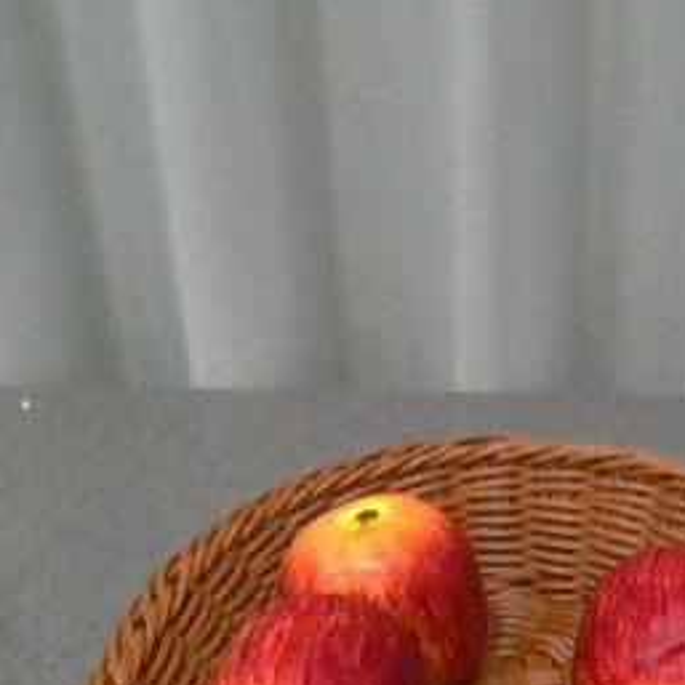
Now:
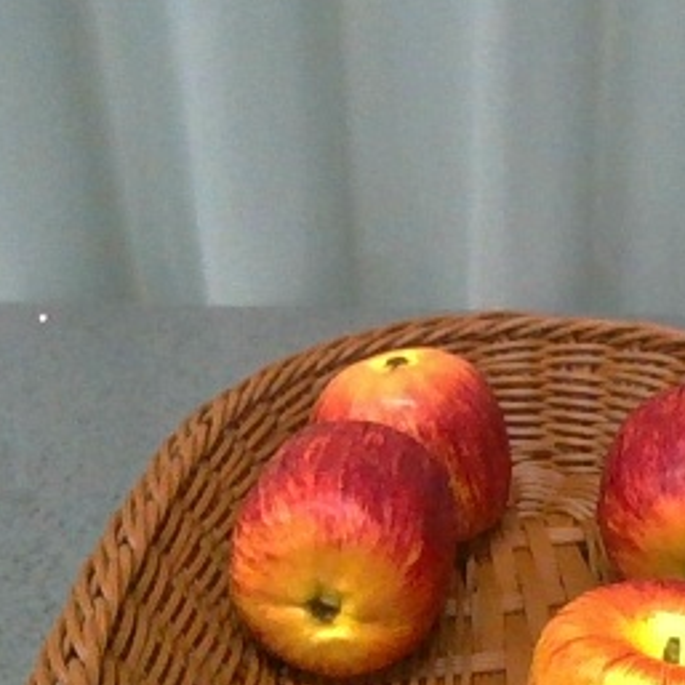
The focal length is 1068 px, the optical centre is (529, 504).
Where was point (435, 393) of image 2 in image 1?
[405, 555]
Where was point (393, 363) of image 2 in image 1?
[363, 518]
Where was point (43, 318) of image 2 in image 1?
[26, 405]
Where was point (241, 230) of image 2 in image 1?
[225, 314]
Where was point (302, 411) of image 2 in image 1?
[276, 553]
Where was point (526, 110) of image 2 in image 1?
[512, 195]
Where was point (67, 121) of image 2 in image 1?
[48, 205]
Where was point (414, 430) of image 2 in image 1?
[382, 598]
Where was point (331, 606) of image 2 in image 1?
out of view
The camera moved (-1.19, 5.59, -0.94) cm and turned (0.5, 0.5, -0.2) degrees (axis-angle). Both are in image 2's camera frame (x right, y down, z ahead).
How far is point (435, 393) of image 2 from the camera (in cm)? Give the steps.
Same point in image 1: (405, 555)
Lens distortion: small
Corrected for the turn = (405, 555) rotated by (-0.5, -0.5, 0.2) degrees = (395, 564)
Disparity in y = 564 − 393 = 171 px
Pixels from centre = 564 − 504 = 60 px
Depth = (focal length × move down − pixels from centre × move ahead) / disparity = (1068 × 5.59 − 60 × (-0.94)) / 171 = (5970.12 − (-56.4)) / 171 = 6026.52 / 171 = 35.2 cm
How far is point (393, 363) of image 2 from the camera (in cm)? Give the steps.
Same point in image 1: (363, 518)
Lens distortion: small
Corrected for the turn = (363, 518) rotated by (-0.5, -0.5, 0.2) degrees = (353, 527)
Disparity in y = 527 − 363 = 164 px
Pixels from centre = 527 − 504 = 23 px
Depth = (focal length × move down − pixels from centre × move ahead) / disparity = (1068 × 5.59 − 23 × (-0.94)) / 164 = (5970.12 − (-21.62)) / 164 = 5991.74 / 164 = 36.5 cm
